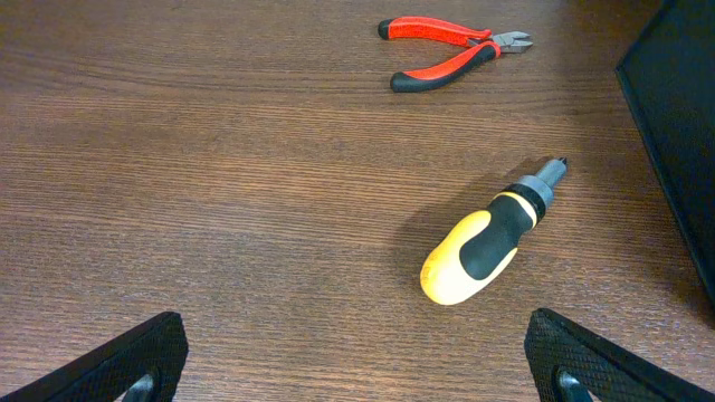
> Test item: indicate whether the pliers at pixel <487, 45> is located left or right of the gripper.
I'd say right.
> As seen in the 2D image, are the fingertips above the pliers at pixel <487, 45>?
No.
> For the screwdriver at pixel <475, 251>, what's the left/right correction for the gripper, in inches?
About 2 in right, I think.
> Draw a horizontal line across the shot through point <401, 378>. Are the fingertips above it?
Yes.
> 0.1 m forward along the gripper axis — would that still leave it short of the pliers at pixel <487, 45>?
yes
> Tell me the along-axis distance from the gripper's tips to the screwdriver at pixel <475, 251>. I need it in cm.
I'd say 7 cm.
